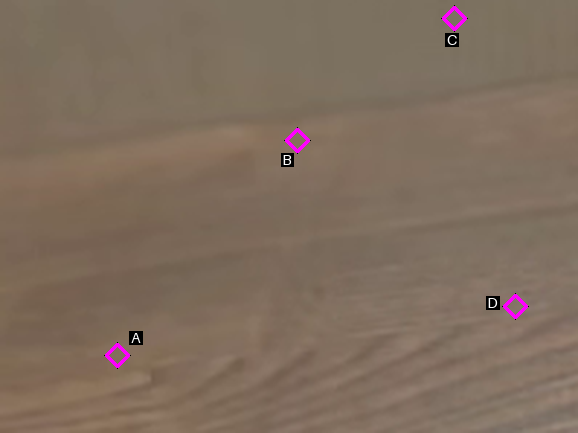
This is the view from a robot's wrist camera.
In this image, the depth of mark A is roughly 42.4 centimeters.
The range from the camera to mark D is 39.8 centimeters.
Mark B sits 58.5 centimeters from the camera.
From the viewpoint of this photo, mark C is 58.8 centimeters away.
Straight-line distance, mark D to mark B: 22.4 centimeters.
